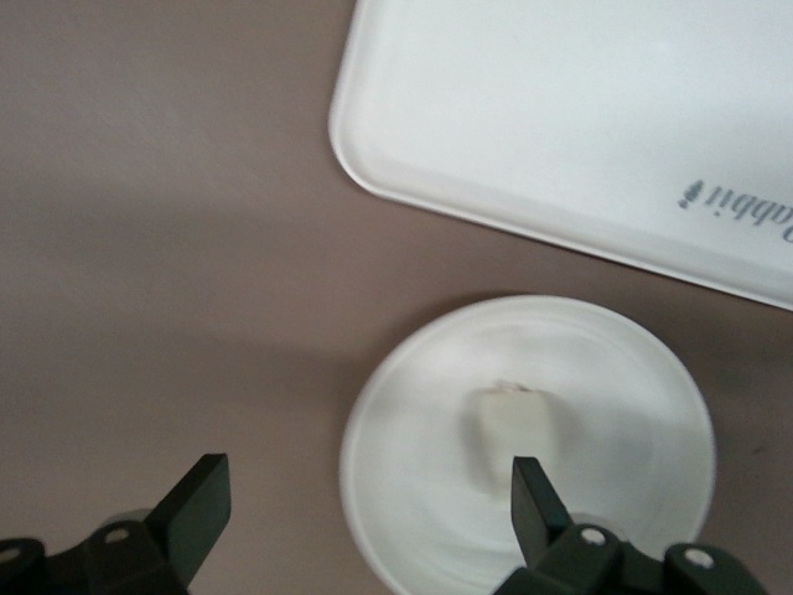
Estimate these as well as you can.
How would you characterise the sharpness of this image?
The image is rather soft, and the pale object in the dish appears blurred.
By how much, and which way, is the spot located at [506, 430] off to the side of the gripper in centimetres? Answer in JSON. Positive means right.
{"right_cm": 7}
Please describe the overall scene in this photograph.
A round white dish holding a small, pale, block-like object rests on a brownish surface. Part of a white tray with rounded corners and dark lettering is visible at the upper right. Two black gripper fingers extend into view from the bottom edge.
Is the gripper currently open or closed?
The gripper is open, with a wide gap between its two black fingers.
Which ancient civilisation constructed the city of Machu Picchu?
The Inca civilisation
